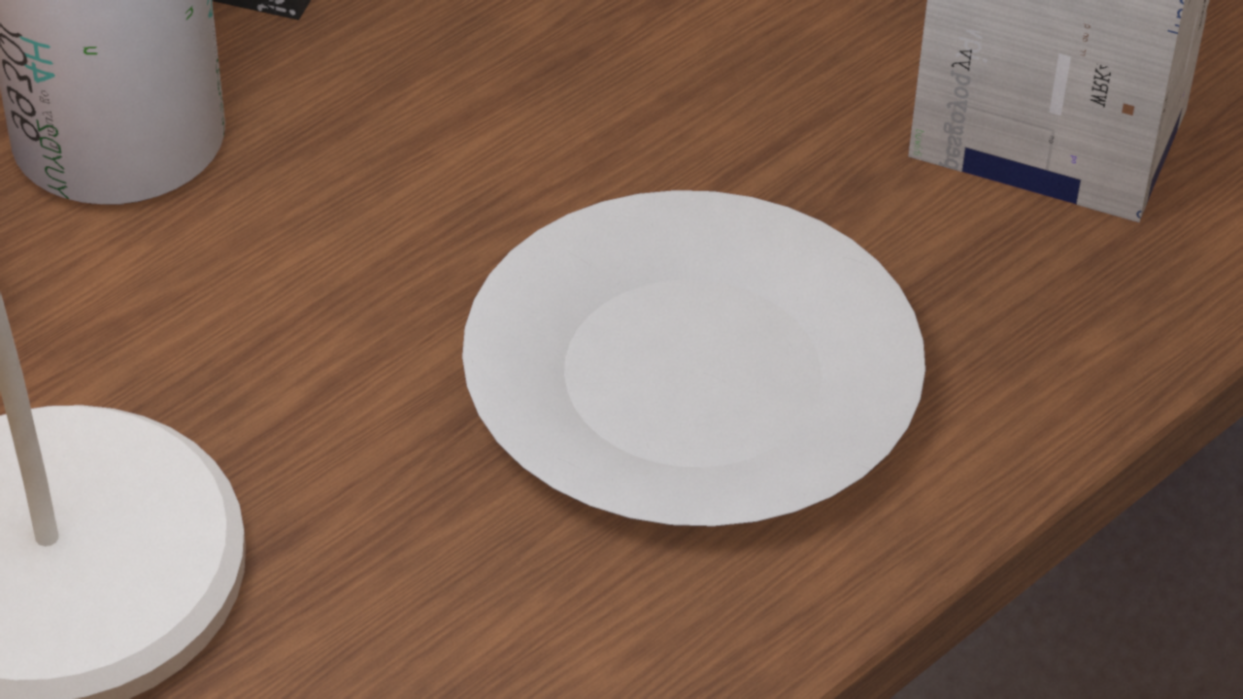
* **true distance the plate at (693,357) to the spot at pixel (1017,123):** 5.9 inches
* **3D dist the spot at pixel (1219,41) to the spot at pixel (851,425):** 10.3 inches
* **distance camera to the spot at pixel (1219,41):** 43.7 inches
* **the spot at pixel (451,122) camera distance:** 42.1 inches
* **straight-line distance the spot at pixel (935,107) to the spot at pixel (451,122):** 7.0 inches
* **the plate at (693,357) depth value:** 38.8 inches
